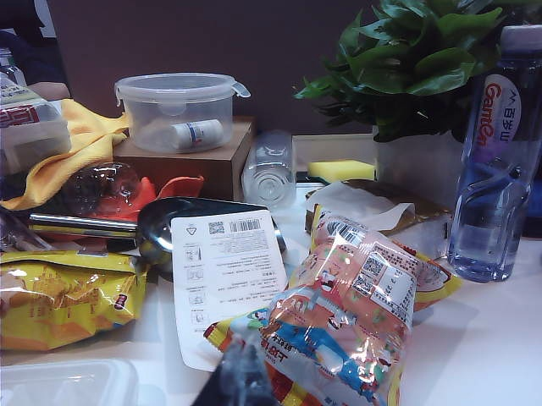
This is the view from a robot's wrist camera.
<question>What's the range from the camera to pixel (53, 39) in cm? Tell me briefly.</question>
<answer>186 centimeters.</answer>
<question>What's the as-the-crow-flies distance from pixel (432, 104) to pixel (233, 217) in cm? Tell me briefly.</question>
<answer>roughly 22 centimeters</answer>
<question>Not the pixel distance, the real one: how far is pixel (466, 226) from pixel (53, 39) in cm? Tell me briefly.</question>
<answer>Roughly 210 centimeters.</answer>
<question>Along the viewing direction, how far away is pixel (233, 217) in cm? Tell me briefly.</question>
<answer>Approximately 41 centimeters.</answer>
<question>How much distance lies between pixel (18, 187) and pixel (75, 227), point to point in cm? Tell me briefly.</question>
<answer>About 10 centimeters.</answer>
